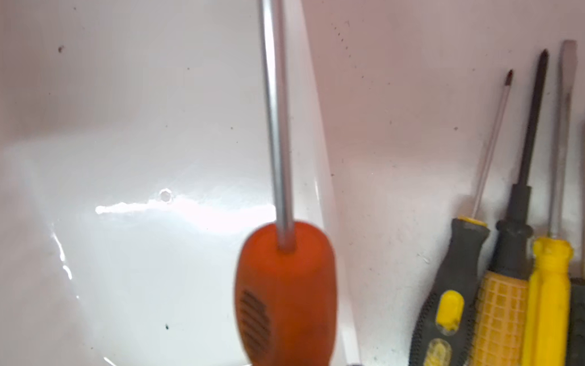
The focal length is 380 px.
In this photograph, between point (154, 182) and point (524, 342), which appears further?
point (154, 182)

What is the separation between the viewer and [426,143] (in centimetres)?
20.6

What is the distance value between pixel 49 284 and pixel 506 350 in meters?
0.23

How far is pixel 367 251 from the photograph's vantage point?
0.695 feet

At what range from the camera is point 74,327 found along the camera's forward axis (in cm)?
21.3

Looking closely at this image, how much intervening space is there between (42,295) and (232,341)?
101 millimetres

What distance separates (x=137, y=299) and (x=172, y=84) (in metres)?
0.11

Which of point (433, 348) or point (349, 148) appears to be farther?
point (349, 148)

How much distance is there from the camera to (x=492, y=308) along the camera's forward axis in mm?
179

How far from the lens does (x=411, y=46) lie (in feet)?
0.68

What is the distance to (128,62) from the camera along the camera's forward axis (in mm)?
196

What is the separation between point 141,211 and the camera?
213 millimetres

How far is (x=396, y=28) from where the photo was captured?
21.0cm

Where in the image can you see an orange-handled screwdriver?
(285, 302)

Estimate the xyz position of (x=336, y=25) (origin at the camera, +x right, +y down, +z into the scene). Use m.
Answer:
(0.025, -0.085, 0.218)

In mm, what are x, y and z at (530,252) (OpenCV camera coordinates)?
(117, 32, 187)

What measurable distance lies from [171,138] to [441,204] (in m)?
0.15
